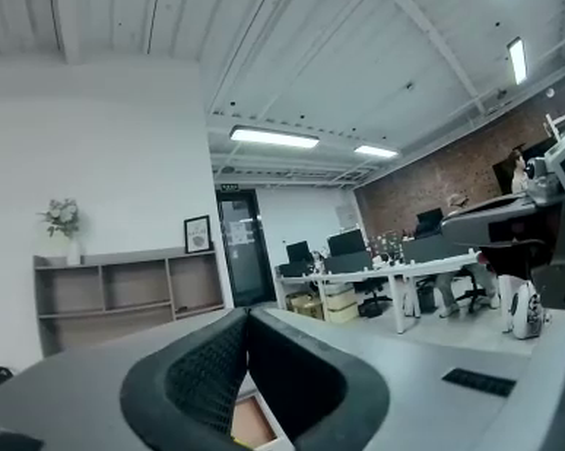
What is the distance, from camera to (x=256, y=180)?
4.473 meters

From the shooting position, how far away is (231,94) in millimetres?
2140

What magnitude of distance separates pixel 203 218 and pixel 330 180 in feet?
15.678

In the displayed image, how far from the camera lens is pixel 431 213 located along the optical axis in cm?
445.0

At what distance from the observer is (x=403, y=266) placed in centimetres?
243.6

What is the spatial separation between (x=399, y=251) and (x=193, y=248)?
2621mm

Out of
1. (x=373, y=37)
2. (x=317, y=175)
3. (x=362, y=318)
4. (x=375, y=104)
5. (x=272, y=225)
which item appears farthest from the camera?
(x=317, y=175)

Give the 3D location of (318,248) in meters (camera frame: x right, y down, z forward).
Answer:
(0.868, 0.556, 5.270)

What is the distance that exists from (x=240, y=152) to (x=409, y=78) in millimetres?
2713

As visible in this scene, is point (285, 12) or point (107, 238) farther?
point (285, 12)

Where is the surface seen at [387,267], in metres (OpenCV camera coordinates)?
(1.272, 0.520, 2.604)

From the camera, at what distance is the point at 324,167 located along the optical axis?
14.851 ft

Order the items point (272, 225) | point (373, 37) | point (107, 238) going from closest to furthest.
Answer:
point (107, 238) < point (373, 37) < point (272, 225)

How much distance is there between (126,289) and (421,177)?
585.3 cm

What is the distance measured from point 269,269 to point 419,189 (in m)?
3.969

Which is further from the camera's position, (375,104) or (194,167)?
(375,104)

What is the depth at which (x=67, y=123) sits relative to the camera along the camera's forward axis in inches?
34.00

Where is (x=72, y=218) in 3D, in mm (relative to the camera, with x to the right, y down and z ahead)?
(-978, -10, 756)

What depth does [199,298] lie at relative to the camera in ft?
3.793

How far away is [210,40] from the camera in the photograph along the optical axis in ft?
4.610

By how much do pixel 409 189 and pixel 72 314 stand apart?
613.6 centimetres

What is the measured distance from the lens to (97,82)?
997mm

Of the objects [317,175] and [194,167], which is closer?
[194,167]
